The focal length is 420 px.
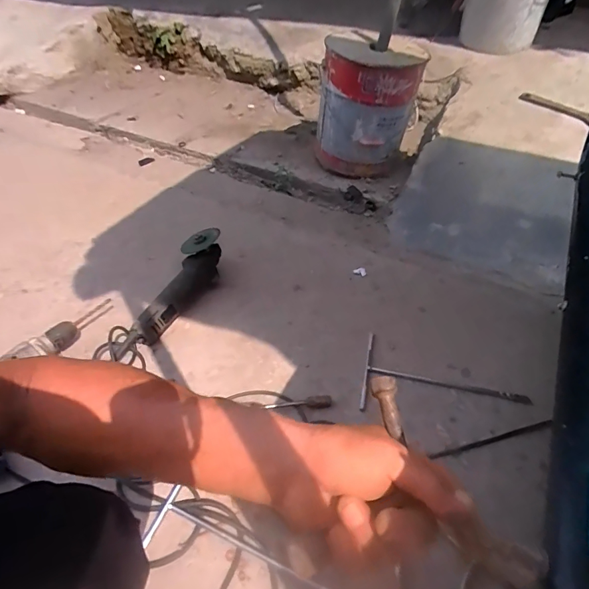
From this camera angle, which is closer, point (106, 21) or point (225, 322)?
point (225, 322)

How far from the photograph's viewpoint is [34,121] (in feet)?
5.671

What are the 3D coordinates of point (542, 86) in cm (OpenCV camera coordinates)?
(83.3, -69.7, 139.7)

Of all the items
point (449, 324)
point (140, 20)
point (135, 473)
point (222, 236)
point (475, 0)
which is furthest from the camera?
point (140, 20)

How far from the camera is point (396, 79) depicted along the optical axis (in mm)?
1123

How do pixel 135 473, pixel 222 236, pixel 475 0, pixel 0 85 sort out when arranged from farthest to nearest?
pixel 0 85 > pixel 475 0 > pixel 222 236 > pixel 135 473

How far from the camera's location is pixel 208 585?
563 millimetres

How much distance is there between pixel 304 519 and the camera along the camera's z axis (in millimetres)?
283

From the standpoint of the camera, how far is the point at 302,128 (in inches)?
62.85

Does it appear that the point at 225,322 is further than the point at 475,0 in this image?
No

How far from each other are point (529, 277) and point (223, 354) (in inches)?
28.56

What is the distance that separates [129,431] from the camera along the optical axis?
0.318 meters

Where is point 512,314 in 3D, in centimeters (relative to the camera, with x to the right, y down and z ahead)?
(44.8, 4.1, 85.7)

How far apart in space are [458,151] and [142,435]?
1226mm

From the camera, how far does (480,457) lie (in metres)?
0.687

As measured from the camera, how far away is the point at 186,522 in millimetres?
609

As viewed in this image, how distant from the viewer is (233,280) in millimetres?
963

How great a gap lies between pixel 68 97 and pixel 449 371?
81.48 inches

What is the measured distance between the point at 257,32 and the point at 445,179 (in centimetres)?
123.8

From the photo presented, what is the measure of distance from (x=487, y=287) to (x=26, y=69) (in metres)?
2.146

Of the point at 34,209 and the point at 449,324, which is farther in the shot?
the point at 34,209

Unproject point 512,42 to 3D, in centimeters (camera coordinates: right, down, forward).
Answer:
(79.6, -92.2, 152.3)

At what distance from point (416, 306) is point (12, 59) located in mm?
2205
